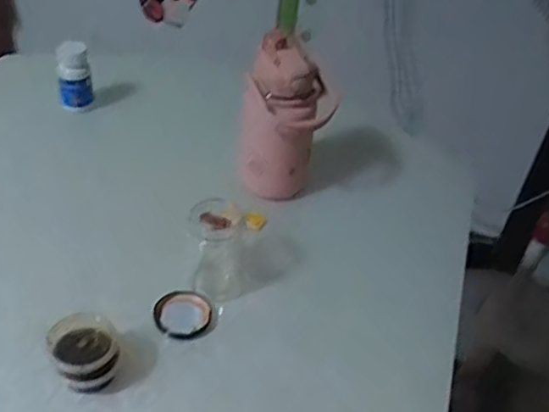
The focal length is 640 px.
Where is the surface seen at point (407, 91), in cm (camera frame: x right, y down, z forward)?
(34.7, -29.9, 169.2)

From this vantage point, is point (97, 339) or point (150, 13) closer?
point (97, 339)

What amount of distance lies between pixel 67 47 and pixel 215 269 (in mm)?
468

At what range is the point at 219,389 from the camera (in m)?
0.672

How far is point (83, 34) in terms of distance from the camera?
6.392 ft

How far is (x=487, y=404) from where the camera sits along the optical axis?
1.165 m

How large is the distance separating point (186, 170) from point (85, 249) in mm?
236

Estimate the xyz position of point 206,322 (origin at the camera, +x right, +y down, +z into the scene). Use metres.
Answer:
(-0.078, 0.132, 0.728)

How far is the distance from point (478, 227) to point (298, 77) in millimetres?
1198

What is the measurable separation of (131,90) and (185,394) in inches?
21.66

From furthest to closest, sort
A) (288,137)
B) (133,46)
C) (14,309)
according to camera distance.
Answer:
1. (133,46)
2. (288,137)
3. (14,309)

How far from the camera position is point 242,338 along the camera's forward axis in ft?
2.386

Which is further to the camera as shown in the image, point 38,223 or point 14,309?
point 38,223

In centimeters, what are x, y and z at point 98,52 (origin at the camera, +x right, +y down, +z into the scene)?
(-54.2, -47.1, 196.7)

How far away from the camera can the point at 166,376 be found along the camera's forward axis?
2.222 feet

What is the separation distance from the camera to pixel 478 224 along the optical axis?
6.131 feet

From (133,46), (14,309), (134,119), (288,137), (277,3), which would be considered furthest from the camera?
(133,46)

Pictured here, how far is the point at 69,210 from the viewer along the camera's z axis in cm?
87.6

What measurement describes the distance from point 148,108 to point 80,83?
0.358ft

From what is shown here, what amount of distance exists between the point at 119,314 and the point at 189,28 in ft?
4.257

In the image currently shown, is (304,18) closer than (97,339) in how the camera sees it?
No

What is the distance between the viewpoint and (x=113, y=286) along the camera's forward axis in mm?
757

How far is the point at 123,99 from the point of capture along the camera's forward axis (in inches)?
40.93
